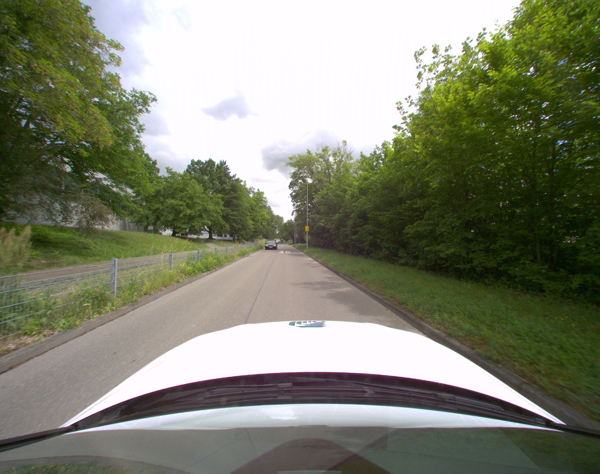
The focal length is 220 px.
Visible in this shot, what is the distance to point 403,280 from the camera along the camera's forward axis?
602cm

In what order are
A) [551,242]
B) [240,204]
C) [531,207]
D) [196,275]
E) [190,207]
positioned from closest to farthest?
[531,207] → [551,242] → [196,275] → [190,207] → [240,204]

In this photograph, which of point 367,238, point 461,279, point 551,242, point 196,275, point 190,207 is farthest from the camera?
point 190,207

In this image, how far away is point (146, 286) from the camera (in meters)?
5.80

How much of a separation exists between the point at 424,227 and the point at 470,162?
2367mm

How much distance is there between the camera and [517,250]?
19.5 feet

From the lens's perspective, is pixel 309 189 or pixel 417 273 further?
pixel 309 189

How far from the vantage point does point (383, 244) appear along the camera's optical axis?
11123mm

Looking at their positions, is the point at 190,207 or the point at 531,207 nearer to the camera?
the point at 531,207

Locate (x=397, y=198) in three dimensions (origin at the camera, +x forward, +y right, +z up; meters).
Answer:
(10.48, 4.35, 1.72)

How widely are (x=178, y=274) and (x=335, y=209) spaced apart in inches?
607

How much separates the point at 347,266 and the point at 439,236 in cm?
391

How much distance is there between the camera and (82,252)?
12819 millimetres

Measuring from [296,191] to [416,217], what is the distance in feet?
79.0

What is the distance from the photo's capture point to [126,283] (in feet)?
18.1

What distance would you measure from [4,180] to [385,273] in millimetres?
16263

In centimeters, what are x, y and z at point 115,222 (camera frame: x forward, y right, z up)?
(1298, -1090, 72)

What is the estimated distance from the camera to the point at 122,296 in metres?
5.11

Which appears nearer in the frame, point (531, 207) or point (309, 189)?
point (531, 207)

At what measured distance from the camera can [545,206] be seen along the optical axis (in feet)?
15.6

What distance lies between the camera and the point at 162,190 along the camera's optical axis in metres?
35.0

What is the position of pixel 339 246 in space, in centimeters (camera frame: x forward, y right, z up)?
(2166, 338, -103)

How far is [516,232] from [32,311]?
9.66 m
